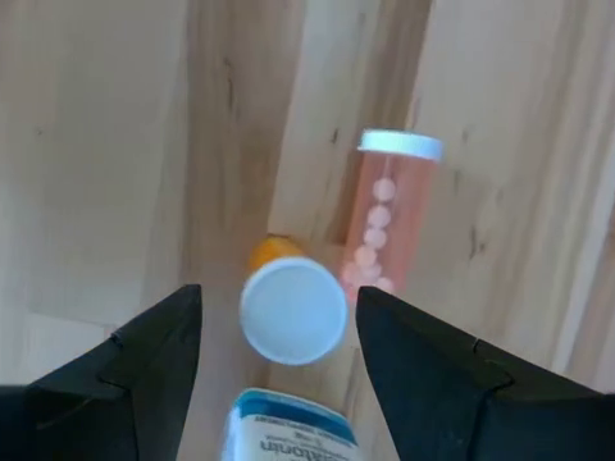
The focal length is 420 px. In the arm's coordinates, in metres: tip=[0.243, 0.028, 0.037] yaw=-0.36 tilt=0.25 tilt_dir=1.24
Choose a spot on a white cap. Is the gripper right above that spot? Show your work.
White cap: pixel (291, 311)
Going straight down, the gripper lands at: (288, 304)
Offset right in the image: about 0.002 m
Offset up in the image: about -0.002 m
Image right, in the arm's axes = (cos(yaw), sin(yaw)) = (cos(-0.36), sin(-0.36)) = (0.936, -0.352)
Image up, in the arm's axes = (-sin(yaw), cos(yaw)) = (0.352, 0.936)
Move = offset right * image right + offset up * image up = 0.002 * (0.936, -0.352) + (-0.002) * (0.352, 0.936) = (0.001, -0.003) m
Goal = tip + move = (0.243, 0.028) + (0.001, -0.003) = (0.244, 0.025) m
Length of the move = sqrt(0.001^2 + (-0.003)^2) = 0.003 m
Lined up (within 0.02 m)? 0.003 < 0.02, so yes
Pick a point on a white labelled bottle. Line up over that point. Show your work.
White labelled bottle: pixel (285, 429)
Going straight down, the gripper lands at: (288, 304)
Offset right in the image: about 0.002 m
Offset up in the image: about -0.053 m
Image right, in the arm's axes = (cos(yaw), sin(yaw)) = (cos(-0.36), sin(-0.36)) = (0.936, -0.352)
Image up, in the arm's axes = (-sin(yaw), cos(yaw)) = (0.352, 0.936)
Move = offset right * image right + offset up * image up = 0.002 * (0.936, -0.352) + (-0.053) * (0.352, 0.936) = (-0.017, -0.050) m
Goal = tip + move = (0.243, 0.028) + (-0.017, -0.050) = (0.226, -0.022) m
Length of the move = sqrt((-0.017)^2 + (-0.050)^2) = 0.053 m
Lined up already (within 0.02 m)? 0.053 >= 0.02, so no
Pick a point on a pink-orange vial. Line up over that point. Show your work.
Pink-orange vial: pixel (381, 218)
Going straight down, the gripper lands at: (288, 304)
Offset right in the image: about 0.039 m
Offset up in the image: about 0.020 m
Image right, in the arm's axes = (cos(yaw), sin(yaw)) = (cos(-0.36), sin(-0.36)) = (0.936, -0.352)
Image up, in the arm's axes = (-sin(yaw), cos(yaw)) = (0.352, 0.936)
Move = offset right * image right + offset up * image up = 0.039 * (0.936, -0.352) + 0.020 * (0.352, 0.936) = (0.044, 0.005) m
Goal = tip + move = (0.243, 0.028) + (0.044, 0.005) = (0.287, 0.033) m
Length of the move = sqrt(0.044^2 + 0.005^2) = 0.044 m
Lined up already (within 0.02 m)? 0.044 >= 0.02, so no
